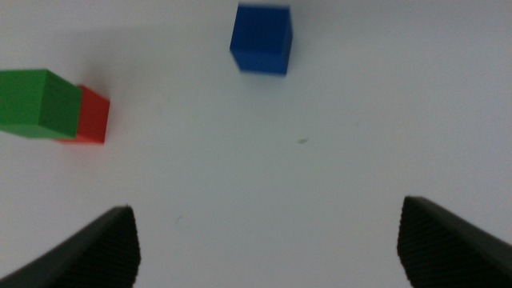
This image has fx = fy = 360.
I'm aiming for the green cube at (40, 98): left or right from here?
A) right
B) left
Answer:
B
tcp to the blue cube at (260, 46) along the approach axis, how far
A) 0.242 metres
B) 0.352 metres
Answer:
A
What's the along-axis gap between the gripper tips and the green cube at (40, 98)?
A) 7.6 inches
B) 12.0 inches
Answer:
A
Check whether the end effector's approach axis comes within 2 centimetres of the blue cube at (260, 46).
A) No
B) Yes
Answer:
A
